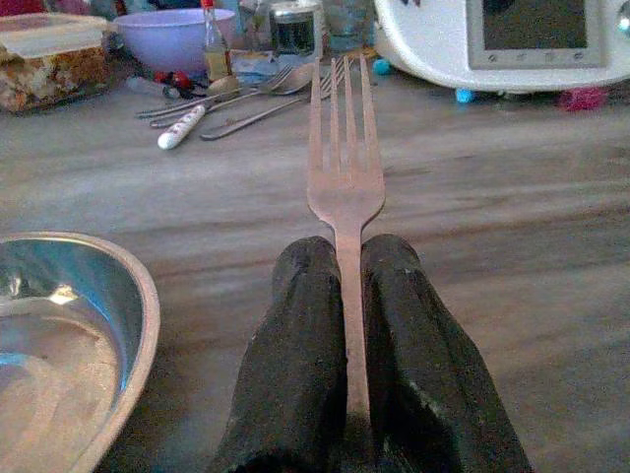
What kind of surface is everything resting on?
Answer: Things are resting on a greyish-brown surface with a streaky, wood-like pattern.
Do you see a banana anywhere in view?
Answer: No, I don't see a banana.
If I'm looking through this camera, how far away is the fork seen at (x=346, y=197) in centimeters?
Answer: 12.2
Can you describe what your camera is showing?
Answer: My black gripper fingers are around the handle of a fork, with a shiny metal bowl to the left and more cutlery, a purple bowl, a small bottle, a food container and a white device with a dark screen further back.
